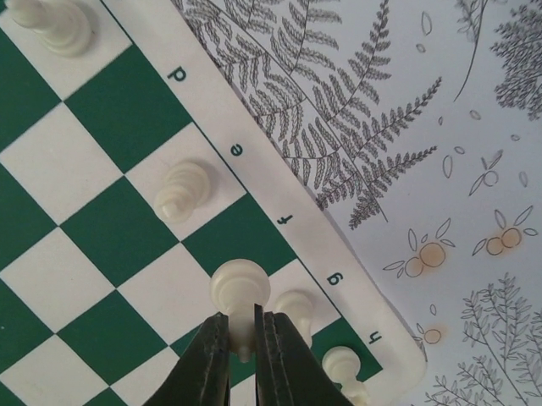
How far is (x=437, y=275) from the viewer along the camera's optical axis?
0.18 meters

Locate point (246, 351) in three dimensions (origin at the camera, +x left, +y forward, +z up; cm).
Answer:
(0.7, 9.2, -3.8)

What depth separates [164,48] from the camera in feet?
0.45

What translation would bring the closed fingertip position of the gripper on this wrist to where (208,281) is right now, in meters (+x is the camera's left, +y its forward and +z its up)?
(0.022, 0.067, 0.000)

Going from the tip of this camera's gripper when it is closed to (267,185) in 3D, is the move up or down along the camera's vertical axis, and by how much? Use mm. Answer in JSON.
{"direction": "up", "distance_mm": 42}

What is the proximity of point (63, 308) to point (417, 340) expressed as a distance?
16.8 cm

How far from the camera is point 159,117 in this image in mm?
144

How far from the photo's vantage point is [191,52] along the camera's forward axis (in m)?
0.14

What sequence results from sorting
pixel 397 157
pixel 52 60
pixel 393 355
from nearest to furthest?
pixel 52 60, pixel 397 157, pixel 393 355

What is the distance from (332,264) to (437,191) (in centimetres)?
5.6

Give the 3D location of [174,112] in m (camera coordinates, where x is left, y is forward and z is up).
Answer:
(0.039, 0.144, 0.037)

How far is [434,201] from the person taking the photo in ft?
0.55

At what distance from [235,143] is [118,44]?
0.194 feet

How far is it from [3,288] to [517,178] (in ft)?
0.77

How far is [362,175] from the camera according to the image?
0.16m

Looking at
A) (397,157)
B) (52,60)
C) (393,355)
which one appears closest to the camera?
(52,60)

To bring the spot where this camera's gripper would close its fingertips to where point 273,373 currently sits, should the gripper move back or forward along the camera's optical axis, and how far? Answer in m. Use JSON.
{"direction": "back", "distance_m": 0.028}

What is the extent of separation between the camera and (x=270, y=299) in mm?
167

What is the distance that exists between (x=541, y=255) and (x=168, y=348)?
0.18 metres

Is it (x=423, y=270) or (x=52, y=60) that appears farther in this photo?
(x=423, y=270)

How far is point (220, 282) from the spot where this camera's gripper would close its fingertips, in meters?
0.02

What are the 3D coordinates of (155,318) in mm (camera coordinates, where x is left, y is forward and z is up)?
(53, 162, -53)

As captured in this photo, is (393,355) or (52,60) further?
(393,355)

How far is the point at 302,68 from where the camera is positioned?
0.484 ft

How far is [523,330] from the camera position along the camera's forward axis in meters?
0.19

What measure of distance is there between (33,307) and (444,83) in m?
0.20

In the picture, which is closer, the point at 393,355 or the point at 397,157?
the point at 397,157
